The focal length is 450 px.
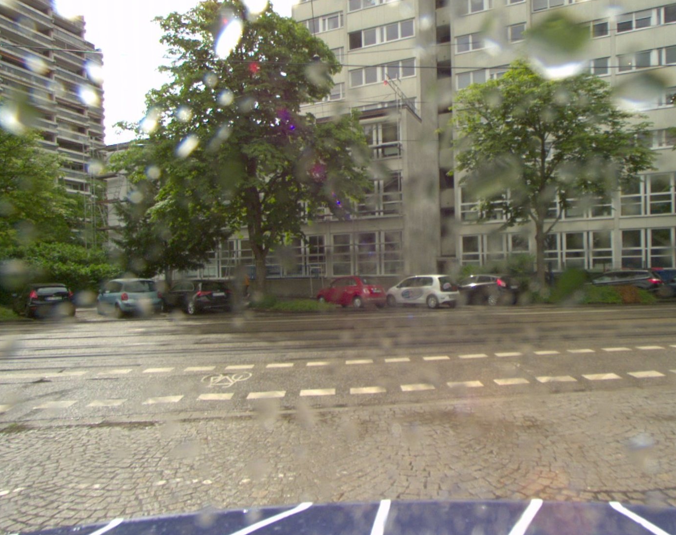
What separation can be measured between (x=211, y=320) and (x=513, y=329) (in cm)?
1152

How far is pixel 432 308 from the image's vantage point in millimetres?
18836

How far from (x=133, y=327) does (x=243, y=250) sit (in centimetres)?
1631

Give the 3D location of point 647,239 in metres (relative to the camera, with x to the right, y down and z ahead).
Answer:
(21.42, -1.94, 28.64)

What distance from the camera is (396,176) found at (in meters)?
28.7

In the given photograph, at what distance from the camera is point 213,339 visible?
40.2 feet

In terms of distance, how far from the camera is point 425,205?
3067 cm

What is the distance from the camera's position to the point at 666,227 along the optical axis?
2810 cm

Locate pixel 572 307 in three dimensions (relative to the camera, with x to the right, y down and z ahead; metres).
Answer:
(9.92, 1.70, 17.78)

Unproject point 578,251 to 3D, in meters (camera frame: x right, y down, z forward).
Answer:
(17.57, -1.15, 30.68)

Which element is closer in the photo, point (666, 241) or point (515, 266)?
point (515, 266)

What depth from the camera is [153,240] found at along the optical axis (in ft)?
77.5

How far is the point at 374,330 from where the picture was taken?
12.7 meters

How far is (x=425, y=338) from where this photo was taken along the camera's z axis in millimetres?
11142

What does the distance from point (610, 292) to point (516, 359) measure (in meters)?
13.1

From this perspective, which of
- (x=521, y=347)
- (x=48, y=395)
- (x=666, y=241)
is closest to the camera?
(x=48, y=395)

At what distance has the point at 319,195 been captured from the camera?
20.9m

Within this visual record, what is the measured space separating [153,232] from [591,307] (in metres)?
21.1

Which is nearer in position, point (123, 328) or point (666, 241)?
point (123, 328)

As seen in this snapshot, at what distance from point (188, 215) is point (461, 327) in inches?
527

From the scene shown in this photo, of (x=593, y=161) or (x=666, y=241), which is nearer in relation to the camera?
(x=593, y=161)

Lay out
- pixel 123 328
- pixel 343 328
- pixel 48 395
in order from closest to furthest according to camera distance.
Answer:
pixel 48 395 < pixel 343 328 < pixel 123 328

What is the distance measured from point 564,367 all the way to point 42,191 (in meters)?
23.2
